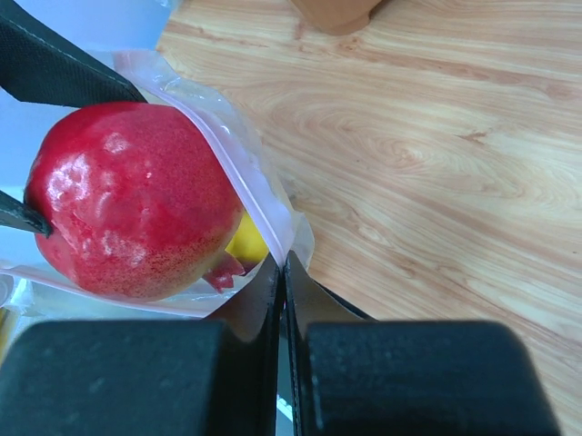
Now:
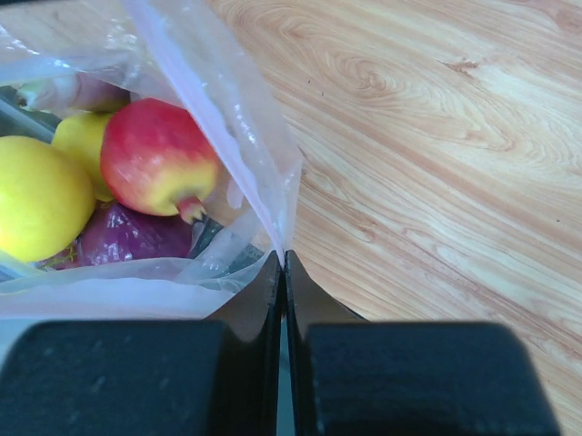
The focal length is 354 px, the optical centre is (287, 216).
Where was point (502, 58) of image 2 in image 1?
[505, 126]
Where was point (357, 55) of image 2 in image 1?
[392, 138]
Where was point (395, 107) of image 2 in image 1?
[423, 172]
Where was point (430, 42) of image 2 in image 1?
[446, 121]
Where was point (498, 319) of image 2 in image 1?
[530, 342]
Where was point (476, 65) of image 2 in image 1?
[484, 134]
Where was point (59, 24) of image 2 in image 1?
hidden
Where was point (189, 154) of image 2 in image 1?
hidden
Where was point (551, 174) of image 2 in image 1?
[561, 213]
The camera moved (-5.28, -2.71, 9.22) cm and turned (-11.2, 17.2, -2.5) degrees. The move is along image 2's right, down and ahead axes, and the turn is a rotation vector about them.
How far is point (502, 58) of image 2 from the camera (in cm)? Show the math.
Same point in image 1: (505, 126)
Lens distortion: small
With the camera's turn undone = (505, 126) rotated by (11.2, -17.2, 2.5) degrees = (391, 71)
Parallax in x = 391 - 502 = -111 px
Pixels from centre = 391 - 287 = 104 px
Depth = (focal length * move right - pixels from centre * move ahead) / parallax = (354 * (-5.28) - 104 * 9.22) / (-111) = (-1869.12 - 958.88) / (-111) = -2828 / (-111) = 25.5 cm
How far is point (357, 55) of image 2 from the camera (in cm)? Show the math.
Same point in image 1: (392, 138)
Lens distortion: small
With the camera's turn undone = (392, 138) rotated by (11.2, -17.2, 2.5) degrees = (290, 69)
Parallax in x = 290 - 357 = -67 px
Pixels from centre = 290 - 287 = 3 px
Depth = (focal length * move right - pixels from centre * move ahead) / parallax = (354 * (-5.28) - 3 * 9.22) / (-67) = (-1869.12 - 27.66) / (-67) = -1896.78 / (-67) = 28.3 cm
